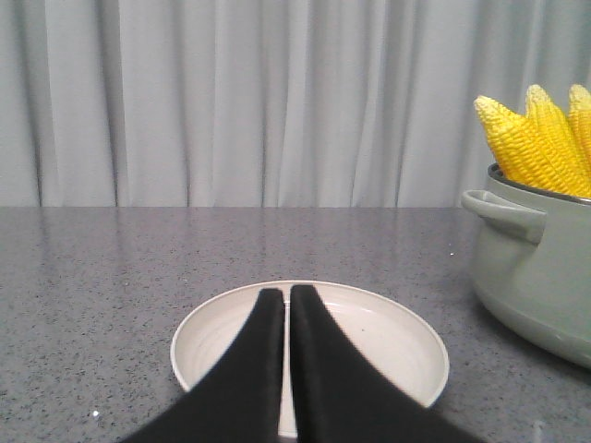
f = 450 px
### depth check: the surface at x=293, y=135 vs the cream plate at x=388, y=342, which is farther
surface at x=293, y=135

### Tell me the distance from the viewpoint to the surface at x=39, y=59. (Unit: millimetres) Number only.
725

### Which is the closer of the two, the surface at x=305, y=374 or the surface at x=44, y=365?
surface at x=305, y=374

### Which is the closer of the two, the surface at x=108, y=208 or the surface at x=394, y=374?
surface at x=394, y=374

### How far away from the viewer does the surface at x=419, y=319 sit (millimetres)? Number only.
365

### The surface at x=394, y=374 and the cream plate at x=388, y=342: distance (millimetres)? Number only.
36

